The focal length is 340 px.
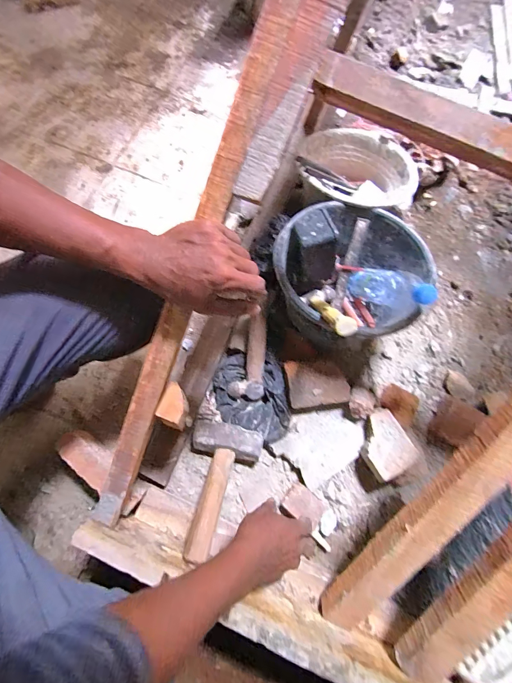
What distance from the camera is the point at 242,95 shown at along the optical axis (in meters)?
0.332

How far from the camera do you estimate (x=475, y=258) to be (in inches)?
33.85

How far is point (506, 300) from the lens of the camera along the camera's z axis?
83.6 cm

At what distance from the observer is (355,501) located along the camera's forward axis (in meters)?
0.679

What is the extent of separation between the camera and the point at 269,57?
0.322m

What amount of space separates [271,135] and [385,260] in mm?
431

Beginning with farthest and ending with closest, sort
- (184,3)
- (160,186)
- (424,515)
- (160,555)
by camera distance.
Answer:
(184,3), (160,186), (160,555), (424,515)

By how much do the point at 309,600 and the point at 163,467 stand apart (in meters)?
0.325

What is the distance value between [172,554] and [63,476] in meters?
0.269

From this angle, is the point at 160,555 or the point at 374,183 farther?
the point at 374,183

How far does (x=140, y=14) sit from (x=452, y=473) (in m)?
1.431

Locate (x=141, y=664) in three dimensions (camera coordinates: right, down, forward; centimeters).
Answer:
(-8.8, 24.4, 27.5)

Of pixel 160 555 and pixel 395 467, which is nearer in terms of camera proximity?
pixel 160 555

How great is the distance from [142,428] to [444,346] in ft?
2.195

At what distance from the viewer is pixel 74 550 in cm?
61.7

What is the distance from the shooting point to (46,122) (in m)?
0.845

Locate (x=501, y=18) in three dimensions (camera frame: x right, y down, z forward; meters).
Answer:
(0.793, -1.050, 1.057)

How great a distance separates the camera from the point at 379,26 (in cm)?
102.6

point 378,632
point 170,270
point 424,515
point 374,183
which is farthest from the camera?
point 374,183

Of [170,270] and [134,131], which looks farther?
[134,131]

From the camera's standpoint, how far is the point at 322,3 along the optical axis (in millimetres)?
306

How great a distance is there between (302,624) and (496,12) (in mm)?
1727

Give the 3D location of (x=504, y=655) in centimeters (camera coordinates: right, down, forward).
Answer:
(35.8, 45.0, 54.1)
